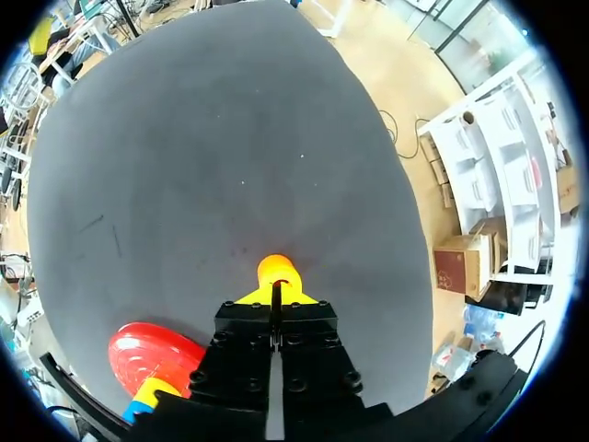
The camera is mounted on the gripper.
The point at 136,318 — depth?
14.4 cm
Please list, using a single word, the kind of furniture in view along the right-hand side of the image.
Shelving
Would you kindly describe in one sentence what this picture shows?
A wide-angle view from a gripper shows a dark grey surface with a rounded orange object and a red dish-like object on it, with white shelving, cardboard boxes and chairs in the surrounding room.
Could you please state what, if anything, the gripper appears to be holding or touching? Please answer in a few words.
A rounded orange object
